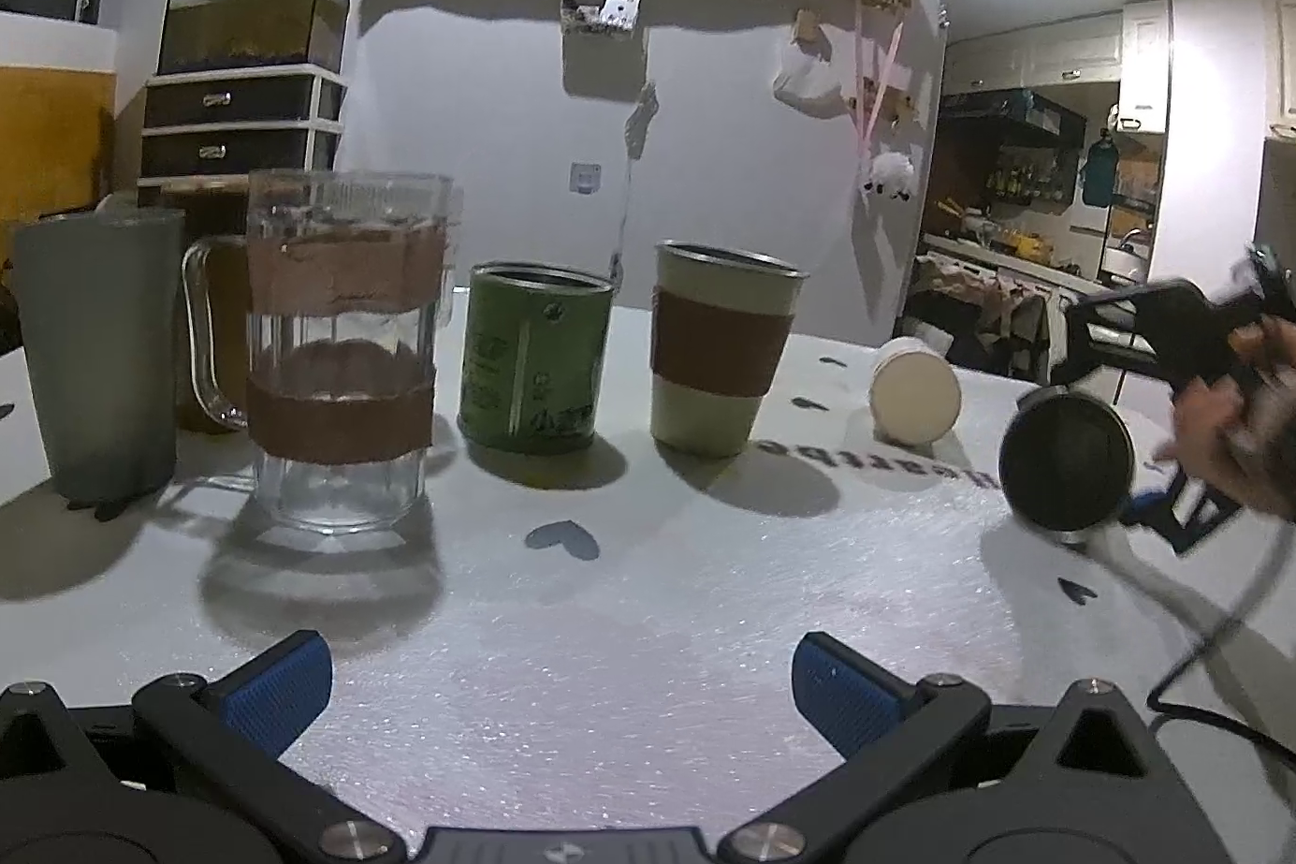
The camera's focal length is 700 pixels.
> Suppose the grey tumbler gets towed away from the sleeved beige cup. Which side of the grey tumbler is at the front, left or right?
left
> Which way should the wrist shift in the image, left or right, to go from hovering above the sleeved beige cup to hovering above the grey tumbler?
left
> Subtracting the camera distance of the grey tumbler from that of the sleeved beige cup, is the result positive or negative?
positive
